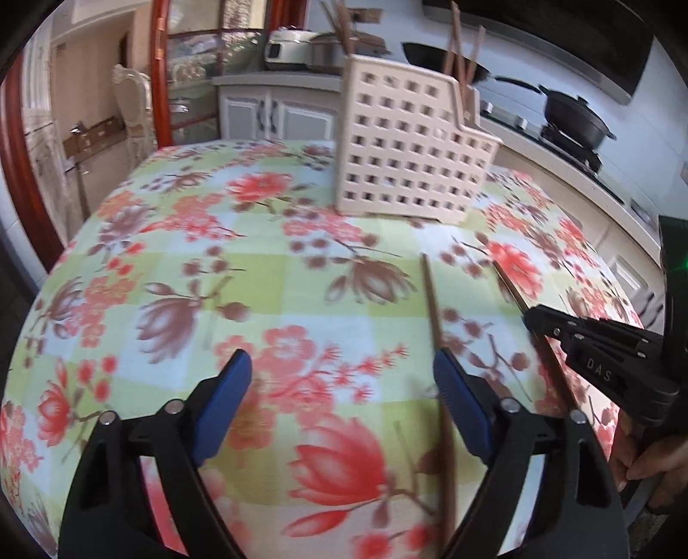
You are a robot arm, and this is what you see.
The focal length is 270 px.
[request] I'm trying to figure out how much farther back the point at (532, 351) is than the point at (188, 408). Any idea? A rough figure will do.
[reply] 4 inches.
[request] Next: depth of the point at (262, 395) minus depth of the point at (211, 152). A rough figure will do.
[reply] -8 inches.
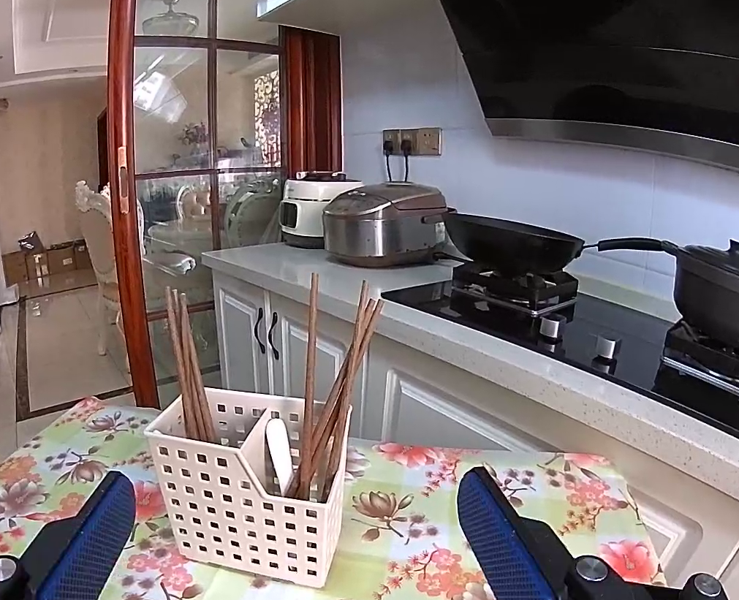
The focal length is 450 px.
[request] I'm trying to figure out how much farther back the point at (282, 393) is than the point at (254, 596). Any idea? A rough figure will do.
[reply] 34 inches.
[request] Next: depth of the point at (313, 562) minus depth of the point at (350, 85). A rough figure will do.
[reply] -51 inches.
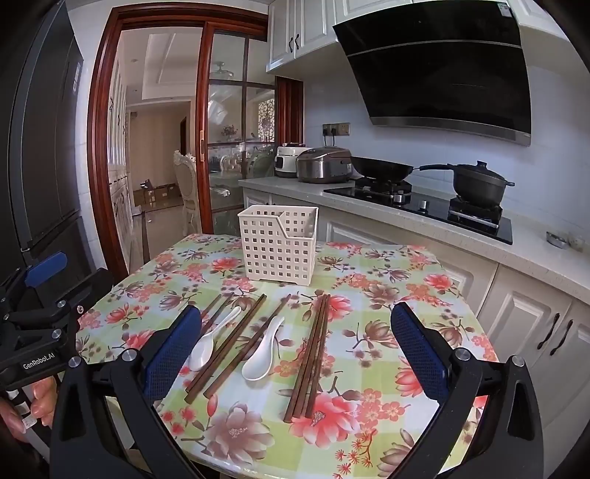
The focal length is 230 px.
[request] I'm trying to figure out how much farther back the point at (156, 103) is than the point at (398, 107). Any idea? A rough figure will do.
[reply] 105 inches.
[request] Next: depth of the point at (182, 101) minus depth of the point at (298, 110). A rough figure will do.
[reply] 88 inches.
